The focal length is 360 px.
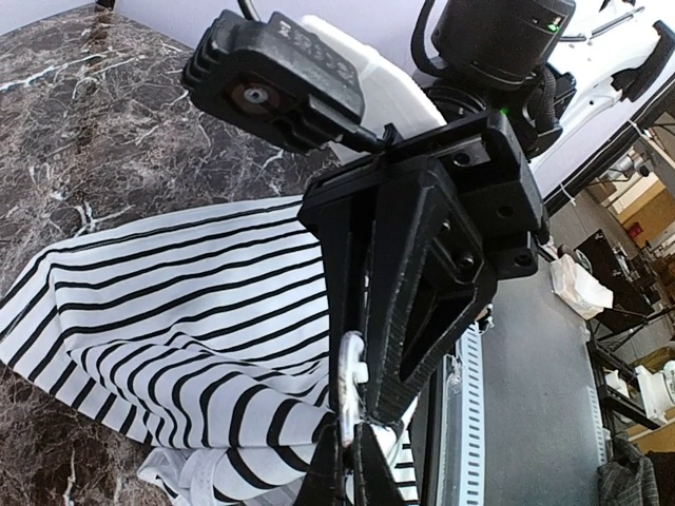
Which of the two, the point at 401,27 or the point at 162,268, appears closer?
the point at 162,268

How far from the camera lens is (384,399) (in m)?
0.106

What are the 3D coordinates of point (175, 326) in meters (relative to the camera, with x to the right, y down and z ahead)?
(-0.123, 0.059, 0.263)

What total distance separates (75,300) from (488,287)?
0.272 metres

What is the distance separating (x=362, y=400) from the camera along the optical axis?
0.317ft

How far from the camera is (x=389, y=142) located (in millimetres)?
136

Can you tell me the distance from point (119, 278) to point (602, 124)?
0.789m

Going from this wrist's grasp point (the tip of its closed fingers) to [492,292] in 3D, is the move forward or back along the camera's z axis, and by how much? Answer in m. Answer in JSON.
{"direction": "forward", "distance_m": 0.054}

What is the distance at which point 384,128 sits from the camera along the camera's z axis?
0.442 feet

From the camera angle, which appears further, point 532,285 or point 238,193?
point 532,285

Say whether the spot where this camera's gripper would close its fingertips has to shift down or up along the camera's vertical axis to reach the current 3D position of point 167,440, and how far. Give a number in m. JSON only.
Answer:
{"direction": "down", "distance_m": 0.072}

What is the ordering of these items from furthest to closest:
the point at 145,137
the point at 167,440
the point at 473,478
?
the point at 145,137
the point at 473,478
the point at 167,440

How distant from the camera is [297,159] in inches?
18.62

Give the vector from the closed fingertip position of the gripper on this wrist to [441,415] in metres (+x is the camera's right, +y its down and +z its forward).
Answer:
(0.112, 0.119, 0.250)

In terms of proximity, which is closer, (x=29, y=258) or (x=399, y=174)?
(x=399, y=174)

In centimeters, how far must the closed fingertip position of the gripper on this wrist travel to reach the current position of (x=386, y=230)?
6.9

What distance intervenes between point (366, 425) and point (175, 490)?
0.613ft

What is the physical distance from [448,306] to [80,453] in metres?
0.241

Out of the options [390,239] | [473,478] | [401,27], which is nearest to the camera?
[390,239]

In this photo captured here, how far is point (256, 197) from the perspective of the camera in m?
0.394

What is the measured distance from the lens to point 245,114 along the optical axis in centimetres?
9.7

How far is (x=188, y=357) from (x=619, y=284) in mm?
3739

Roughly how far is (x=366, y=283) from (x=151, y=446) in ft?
0.641

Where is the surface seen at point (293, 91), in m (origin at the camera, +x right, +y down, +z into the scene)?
(-0.010, -0.042, 0.089)

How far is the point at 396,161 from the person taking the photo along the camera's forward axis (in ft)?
0.453

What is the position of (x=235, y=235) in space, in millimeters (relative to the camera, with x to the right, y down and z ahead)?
(-94, -16, 346)

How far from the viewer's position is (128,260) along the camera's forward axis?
269 mm
